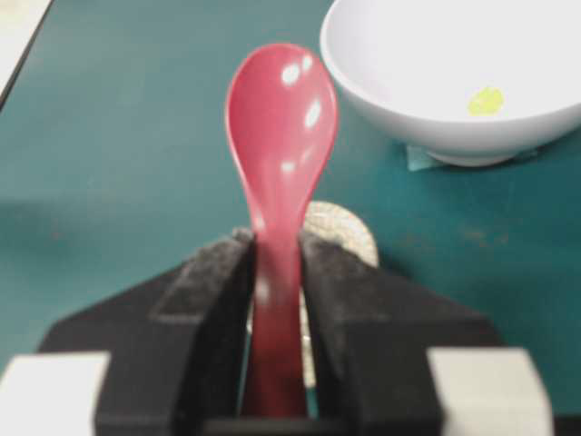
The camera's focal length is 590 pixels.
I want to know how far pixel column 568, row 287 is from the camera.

Roughly 26.2 cm.

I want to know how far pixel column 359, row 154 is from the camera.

Roughly 34.1 cm.

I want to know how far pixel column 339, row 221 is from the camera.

Roughly 27.3 cm.

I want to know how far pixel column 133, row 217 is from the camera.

Roughly 34.7 cm.

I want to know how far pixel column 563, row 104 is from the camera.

Roughly 23.3 cm.

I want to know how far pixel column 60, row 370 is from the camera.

Roughly 7.6 cm.

